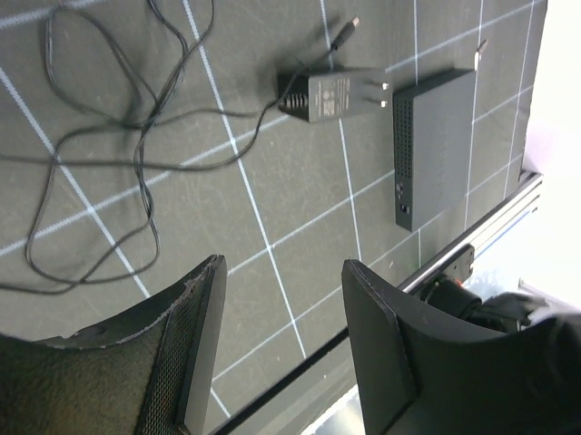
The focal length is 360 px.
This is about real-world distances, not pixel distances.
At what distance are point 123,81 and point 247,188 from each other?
0.12m

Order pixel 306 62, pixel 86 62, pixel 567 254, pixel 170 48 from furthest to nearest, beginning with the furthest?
pixel 567 254
pixel 306 62
pixel 170 48
pixel 86 62

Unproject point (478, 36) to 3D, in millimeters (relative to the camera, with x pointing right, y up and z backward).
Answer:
(207, 202, -388)

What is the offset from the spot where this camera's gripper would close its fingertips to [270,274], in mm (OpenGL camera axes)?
(-17, -35, -198)

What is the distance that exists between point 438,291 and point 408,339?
0.49m

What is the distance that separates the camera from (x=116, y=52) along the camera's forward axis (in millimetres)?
209

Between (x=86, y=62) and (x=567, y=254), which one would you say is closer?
(x=86, y=62)

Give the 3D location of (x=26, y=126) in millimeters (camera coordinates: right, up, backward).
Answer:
(-149, 53, -198)

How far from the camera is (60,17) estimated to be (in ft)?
0.62

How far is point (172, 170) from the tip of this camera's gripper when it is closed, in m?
0.14

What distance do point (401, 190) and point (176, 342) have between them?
353mm

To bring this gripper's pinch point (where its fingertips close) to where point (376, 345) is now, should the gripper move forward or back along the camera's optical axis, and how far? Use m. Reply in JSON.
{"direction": "back", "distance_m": 0.054}

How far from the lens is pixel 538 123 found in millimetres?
563

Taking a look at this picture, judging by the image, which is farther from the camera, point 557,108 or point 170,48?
point 557,108

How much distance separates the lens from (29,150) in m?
0.20

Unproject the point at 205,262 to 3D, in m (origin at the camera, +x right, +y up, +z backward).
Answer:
(-0.034, -0.017, -0.140)

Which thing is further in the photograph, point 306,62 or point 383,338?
point 306,62

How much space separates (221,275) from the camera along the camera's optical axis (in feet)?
0.47

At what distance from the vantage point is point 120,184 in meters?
0.24

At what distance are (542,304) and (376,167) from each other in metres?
0.28

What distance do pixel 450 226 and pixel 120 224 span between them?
44.2cm

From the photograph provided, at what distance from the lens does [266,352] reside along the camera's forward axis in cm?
39.0

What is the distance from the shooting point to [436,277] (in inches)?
20.70

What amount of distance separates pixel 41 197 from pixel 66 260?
0.05 meters

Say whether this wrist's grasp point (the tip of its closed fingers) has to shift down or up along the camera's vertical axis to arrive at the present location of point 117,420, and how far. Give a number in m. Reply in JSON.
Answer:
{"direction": "down", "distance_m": 0.017}

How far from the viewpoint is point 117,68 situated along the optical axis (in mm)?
212

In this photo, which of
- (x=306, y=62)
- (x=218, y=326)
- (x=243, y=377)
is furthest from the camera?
(x=243, y=377)
